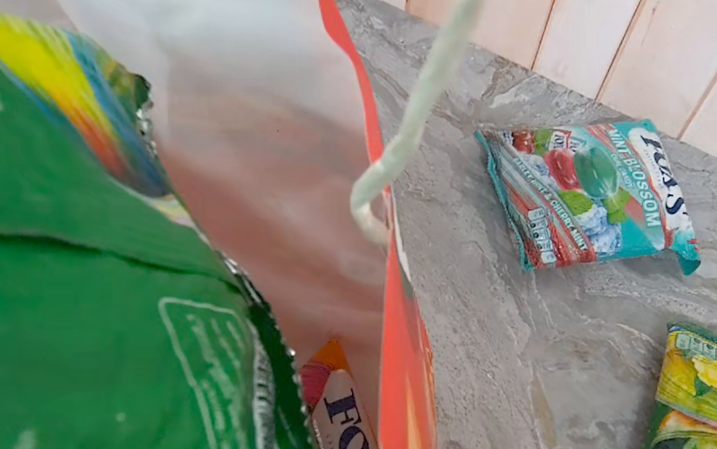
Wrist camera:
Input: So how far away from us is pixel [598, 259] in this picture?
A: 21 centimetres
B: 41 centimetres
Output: B
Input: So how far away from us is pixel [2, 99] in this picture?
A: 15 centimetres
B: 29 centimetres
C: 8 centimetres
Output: C
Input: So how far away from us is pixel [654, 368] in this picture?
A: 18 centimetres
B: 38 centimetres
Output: B
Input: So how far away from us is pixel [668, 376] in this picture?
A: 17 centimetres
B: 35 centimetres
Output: B
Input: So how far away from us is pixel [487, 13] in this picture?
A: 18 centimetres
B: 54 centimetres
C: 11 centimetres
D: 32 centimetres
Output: B
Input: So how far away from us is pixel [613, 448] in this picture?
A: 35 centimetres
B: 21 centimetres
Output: A
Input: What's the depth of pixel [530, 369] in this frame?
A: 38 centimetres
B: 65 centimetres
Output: A
